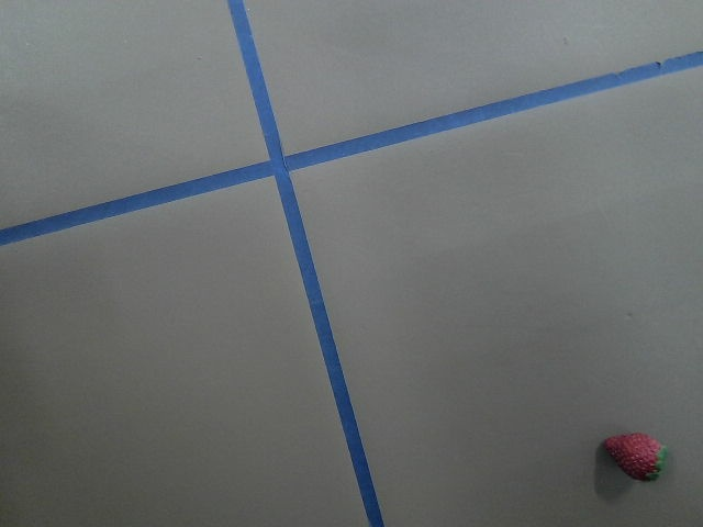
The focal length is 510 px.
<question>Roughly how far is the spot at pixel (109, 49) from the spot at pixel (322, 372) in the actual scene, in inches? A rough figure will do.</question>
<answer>10 inches</answer>
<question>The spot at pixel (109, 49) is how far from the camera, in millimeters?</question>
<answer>327 millimeters</answer>
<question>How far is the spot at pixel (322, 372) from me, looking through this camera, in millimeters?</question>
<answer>345 millimeters</answer>
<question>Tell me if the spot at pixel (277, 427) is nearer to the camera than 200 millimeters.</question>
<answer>no</answer>
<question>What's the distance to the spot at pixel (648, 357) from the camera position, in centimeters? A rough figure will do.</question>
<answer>36 centimeters</answer>
